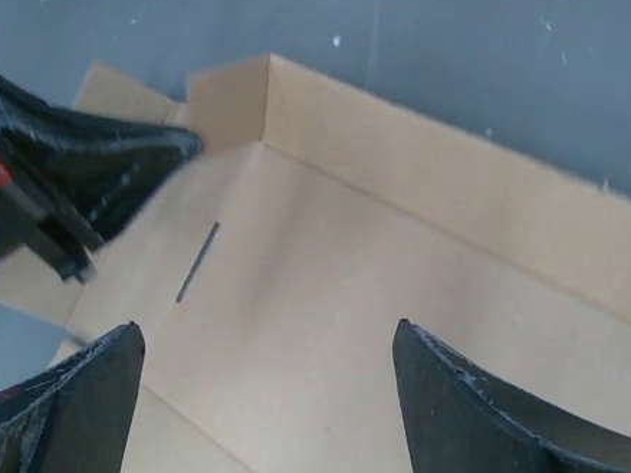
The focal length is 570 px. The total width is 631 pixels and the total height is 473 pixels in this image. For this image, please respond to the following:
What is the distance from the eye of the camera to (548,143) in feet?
1.01

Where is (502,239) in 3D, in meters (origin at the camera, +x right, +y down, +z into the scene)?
(0.100, 0.002, 0.307)

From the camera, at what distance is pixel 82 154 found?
26.3 centimetres

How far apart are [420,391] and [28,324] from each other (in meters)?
0.38

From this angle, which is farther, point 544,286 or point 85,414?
point 544,286

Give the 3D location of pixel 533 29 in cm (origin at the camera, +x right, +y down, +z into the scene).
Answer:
(12.0, -11.4, 32.1)

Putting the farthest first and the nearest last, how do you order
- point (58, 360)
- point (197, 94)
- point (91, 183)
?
point (58, 360) → point (197, 94) → point (91, 183)

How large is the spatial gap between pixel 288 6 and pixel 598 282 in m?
0.26

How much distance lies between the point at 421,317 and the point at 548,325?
0.210 feet

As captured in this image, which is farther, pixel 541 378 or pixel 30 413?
pixel 541 378

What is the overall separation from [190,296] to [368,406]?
5.34 inches

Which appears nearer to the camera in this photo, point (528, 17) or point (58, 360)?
point (528, 17)

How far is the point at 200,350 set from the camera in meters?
0.36

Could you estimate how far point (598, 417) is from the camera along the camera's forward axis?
0.28 metres

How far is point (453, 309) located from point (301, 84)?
15.7 centimetres

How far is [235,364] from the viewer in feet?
1.14

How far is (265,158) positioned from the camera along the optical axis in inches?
14.38

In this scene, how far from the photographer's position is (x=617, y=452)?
0.07 metres

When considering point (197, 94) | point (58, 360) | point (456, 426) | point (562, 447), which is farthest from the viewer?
point (58, 360)

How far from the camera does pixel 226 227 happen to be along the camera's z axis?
1.204ft

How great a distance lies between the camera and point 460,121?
1.070 feet

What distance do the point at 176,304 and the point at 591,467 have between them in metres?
0.33

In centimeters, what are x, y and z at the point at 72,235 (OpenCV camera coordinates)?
(-12.4, -0.1, 28.0)
